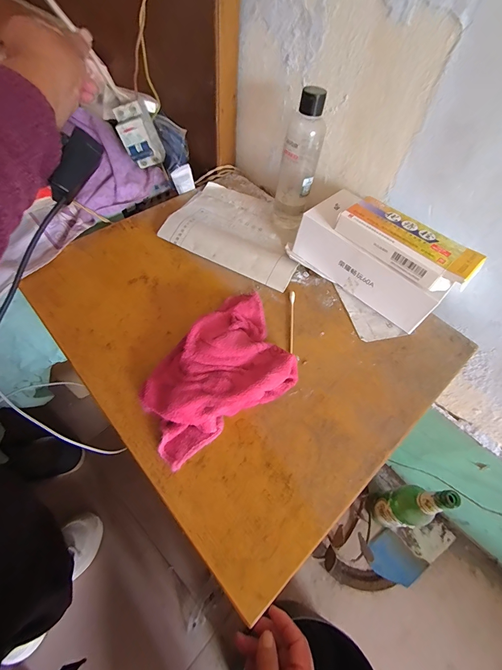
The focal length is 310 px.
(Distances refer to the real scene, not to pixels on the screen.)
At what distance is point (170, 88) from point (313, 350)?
0.431 m

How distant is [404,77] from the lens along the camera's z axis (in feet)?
1.001

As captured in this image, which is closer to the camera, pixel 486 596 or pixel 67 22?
pixel 67 22

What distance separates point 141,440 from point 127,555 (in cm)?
57.2

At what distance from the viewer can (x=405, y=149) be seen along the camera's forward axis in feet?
1.116

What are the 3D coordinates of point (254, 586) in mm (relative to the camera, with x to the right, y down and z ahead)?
(3, 190, 238)

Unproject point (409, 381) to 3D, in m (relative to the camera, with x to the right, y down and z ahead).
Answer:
(0.172, 0.050, 0.340)

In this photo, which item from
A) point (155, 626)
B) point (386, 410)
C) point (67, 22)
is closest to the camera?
point (386, 410)

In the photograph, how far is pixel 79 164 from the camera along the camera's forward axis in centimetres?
31.1

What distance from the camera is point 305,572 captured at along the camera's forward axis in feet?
2.234

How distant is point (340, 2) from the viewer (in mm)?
306

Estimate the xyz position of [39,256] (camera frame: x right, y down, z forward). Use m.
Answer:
(-0.261, -0.097, 0.389)

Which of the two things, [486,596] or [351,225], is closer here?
[351,225]

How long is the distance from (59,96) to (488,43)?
382 millimetres

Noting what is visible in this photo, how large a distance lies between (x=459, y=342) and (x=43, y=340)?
1.857 feet

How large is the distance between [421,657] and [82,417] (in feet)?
2.940

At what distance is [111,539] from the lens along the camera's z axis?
692 mm

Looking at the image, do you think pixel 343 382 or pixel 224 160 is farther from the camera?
pixel 224 160

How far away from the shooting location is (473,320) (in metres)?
0.402

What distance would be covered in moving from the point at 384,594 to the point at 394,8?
938mm

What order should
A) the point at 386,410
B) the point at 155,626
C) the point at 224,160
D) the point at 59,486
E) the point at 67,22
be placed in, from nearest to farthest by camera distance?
the point at 386,410 → the point at 67,22 → the point at 224,160 → the point at 155,626 → the point at 59,486

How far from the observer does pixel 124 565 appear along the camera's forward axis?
2.199 ft

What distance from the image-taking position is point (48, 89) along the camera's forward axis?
0.291 metres
